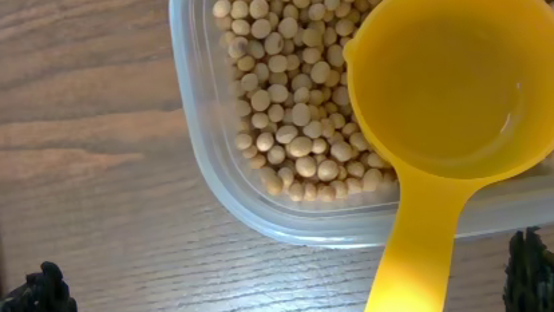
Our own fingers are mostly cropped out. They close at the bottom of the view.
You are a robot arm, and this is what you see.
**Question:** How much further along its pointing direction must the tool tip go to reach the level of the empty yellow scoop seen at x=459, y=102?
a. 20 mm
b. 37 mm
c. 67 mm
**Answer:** c. 67 mm

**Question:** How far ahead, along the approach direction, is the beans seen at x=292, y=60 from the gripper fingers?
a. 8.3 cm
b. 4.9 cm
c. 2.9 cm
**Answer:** a. 8.3 cm

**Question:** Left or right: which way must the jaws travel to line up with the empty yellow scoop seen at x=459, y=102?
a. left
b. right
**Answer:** b. right

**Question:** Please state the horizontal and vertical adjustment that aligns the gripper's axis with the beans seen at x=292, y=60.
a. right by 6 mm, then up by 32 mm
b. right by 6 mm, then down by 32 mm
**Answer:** a. right by 6 mm, then up by 32 mm

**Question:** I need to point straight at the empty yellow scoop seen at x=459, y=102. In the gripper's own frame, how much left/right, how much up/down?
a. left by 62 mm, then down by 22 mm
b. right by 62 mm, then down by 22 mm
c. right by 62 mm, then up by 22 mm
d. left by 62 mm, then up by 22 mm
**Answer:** c. right by 62 mm, then up by 22 mm

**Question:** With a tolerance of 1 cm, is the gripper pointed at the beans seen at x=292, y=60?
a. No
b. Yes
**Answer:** a. No

